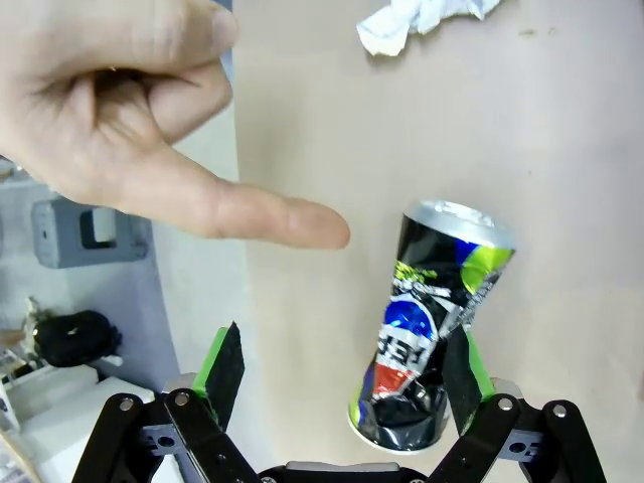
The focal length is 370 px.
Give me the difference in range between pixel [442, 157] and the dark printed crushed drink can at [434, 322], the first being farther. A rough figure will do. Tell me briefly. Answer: Close to 0.03 meters.
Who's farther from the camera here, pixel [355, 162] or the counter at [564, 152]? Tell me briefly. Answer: That would be pixel [355, 162].
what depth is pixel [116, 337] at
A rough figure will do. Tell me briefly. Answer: About 1.75 meters from the camera.
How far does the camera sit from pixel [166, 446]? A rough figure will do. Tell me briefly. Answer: The camera is 0.09 meters from pixel [166, 446].
